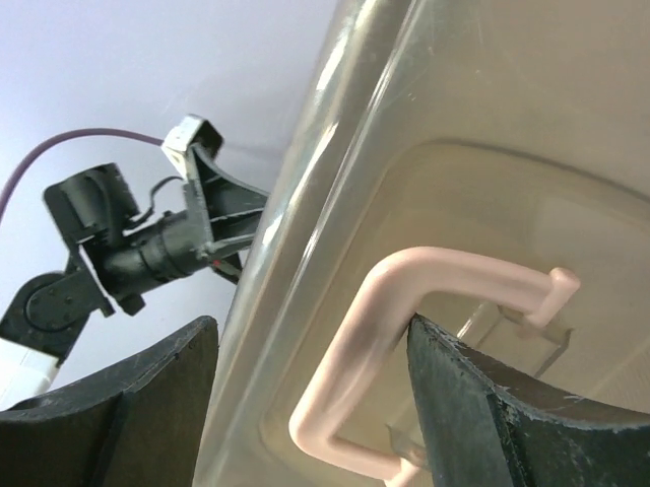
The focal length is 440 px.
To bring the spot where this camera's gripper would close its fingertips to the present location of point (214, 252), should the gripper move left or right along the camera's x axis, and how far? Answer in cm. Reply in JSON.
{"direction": "left", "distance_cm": 7.9}

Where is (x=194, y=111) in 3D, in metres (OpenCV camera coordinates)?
(-0.150, -0.152, 0.504)

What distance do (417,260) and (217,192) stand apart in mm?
251

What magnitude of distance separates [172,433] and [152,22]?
0.468 metres

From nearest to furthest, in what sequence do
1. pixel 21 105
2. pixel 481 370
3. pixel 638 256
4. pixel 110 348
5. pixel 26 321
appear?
pixel 481 370 < pixel 638 256 < pixel 26 321 < pixel 21 105 < pixel 110 348

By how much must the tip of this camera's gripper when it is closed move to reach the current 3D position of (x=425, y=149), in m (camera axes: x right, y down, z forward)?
(0.039, -0.060, 0.001)

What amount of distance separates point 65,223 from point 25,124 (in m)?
0.158

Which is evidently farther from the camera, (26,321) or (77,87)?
(77,87)

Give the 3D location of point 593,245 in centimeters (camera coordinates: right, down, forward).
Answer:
(10.1, 0.1, 16.7)

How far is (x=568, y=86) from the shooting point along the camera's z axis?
0.480ft

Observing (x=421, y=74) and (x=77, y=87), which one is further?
(x=77, y=87)

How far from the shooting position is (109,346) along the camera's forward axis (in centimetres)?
59.3

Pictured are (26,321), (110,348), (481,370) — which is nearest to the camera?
(481,370)

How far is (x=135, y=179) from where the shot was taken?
50.9 centimetres

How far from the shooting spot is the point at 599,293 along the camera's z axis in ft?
0.569

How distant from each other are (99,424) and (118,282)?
1.157ft

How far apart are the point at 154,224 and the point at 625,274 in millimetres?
347

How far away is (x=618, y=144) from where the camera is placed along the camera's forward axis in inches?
6.07

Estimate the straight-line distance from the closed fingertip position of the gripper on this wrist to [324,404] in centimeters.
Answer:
3.1

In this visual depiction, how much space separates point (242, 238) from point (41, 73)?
0.962 feet

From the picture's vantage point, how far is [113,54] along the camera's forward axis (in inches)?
17.71

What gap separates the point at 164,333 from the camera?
2.016 feet

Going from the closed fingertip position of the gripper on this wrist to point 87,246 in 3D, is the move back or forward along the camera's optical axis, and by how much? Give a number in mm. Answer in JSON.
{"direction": "forward", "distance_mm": 234}

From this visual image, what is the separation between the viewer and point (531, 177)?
15.8 centimetres

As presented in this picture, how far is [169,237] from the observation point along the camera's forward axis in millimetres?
379

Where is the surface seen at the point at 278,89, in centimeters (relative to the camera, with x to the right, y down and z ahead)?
(-5.6, -18.5, 53.0)

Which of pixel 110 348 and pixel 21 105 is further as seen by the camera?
pixel 110 348
